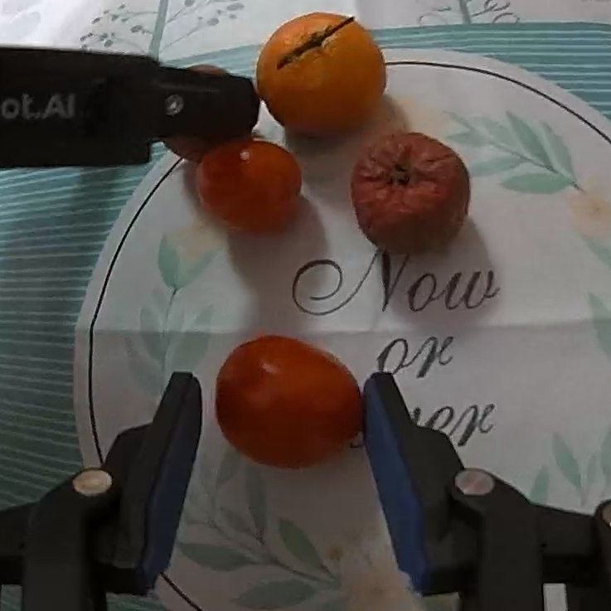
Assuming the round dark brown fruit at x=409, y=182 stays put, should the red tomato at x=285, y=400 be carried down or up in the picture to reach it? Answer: Up
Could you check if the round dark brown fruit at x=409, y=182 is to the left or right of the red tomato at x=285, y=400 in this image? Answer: Right
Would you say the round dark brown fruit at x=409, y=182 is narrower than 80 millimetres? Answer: Yes
